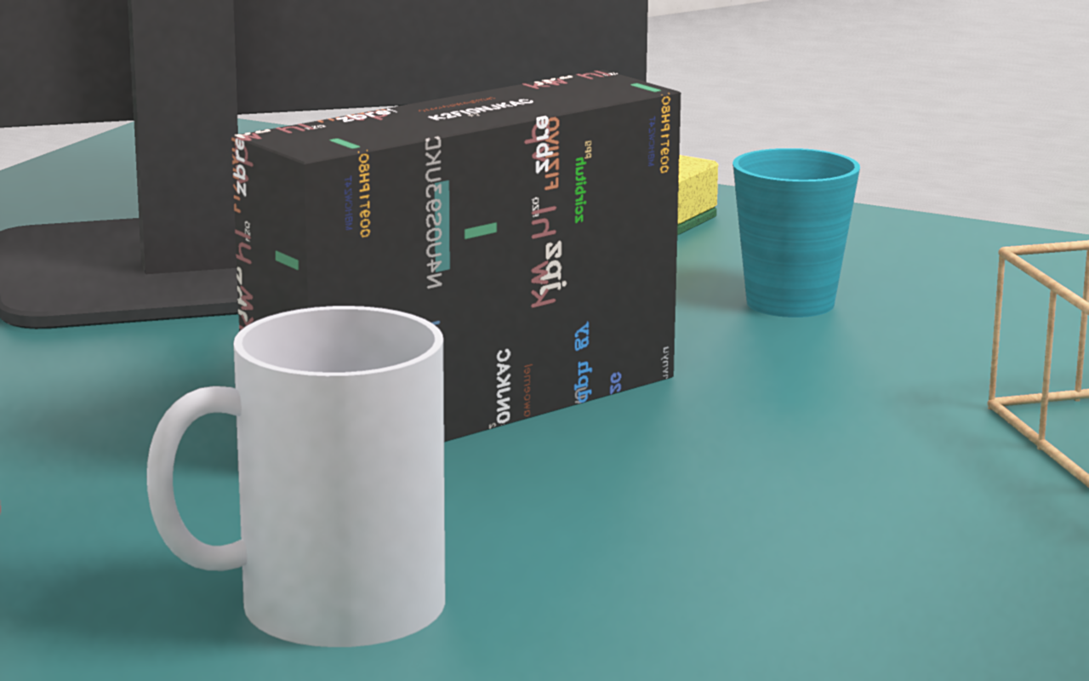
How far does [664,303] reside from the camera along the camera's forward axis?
1201mm

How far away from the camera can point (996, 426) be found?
1159 millimetres

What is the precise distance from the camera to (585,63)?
4.584 ft

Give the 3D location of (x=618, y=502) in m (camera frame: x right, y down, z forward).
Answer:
(0.033, 0.072, 1.068)

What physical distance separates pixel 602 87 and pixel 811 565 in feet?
0.951

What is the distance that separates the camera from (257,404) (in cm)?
91.2

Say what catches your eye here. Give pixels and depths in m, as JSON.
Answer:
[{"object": "cup", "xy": [794, 227], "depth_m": 1.287}, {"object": "mug", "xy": [327, 475], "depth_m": 0.908}]

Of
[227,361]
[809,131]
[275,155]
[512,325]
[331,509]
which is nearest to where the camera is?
[331,509]

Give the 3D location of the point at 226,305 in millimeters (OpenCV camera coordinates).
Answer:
(-173, -19, 1304)

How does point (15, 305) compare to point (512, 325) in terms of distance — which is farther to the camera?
point (15, 305)

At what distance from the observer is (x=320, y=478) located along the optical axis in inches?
35.79

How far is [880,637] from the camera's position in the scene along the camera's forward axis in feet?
3.095

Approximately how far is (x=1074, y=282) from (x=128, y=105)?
0.547 metres

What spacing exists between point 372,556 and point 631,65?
554 millimetres

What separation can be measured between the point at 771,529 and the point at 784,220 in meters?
0.286

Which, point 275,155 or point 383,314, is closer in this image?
point 383,314

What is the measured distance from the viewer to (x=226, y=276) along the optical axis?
4.401 feet

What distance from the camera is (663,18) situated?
5.270 m
